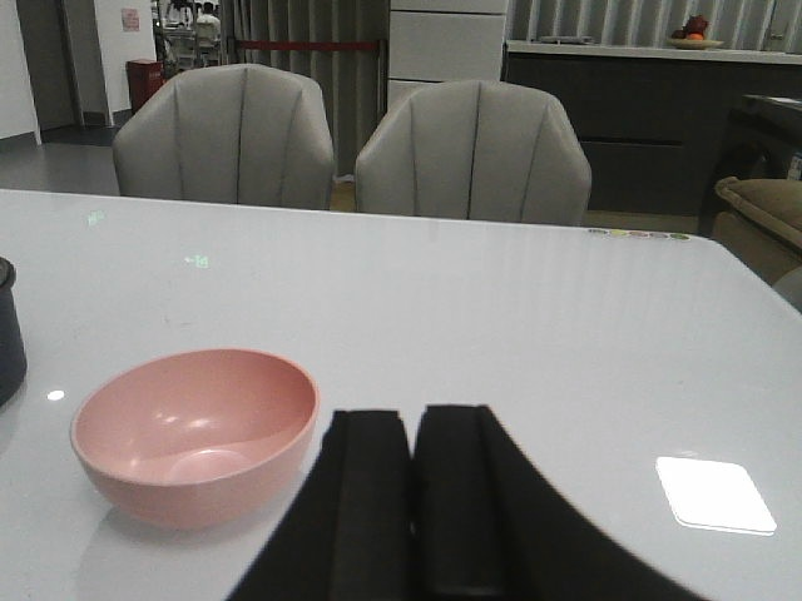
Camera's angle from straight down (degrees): 66
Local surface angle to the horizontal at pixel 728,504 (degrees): 0
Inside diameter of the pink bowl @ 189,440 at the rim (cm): 13
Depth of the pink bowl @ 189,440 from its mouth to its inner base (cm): 5
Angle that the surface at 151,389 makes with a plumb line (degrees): 45
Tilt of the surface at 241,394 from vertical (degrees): 33
